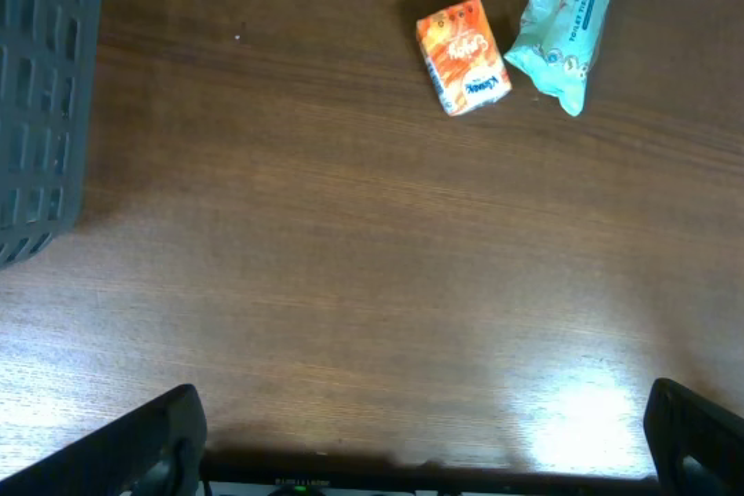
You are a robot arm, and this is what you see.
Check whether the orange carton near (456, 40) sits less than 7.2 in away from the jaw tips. Nope.
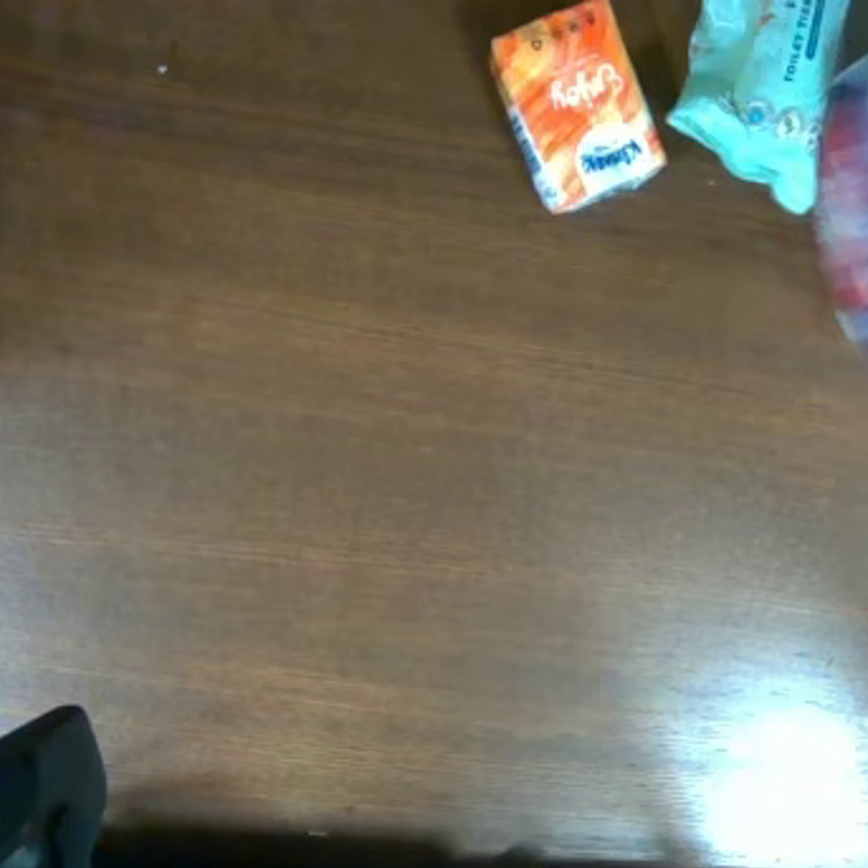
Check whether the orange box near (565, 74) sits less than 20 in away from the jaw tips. Yep.
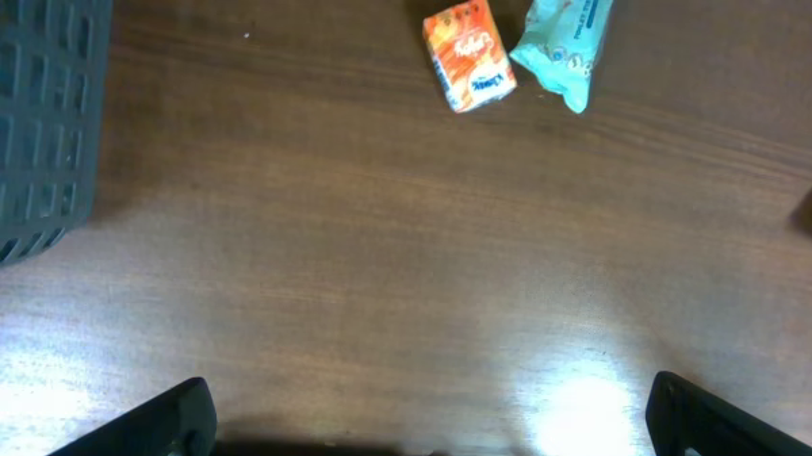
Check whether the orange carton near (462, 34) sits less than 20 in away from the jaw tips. Yep.
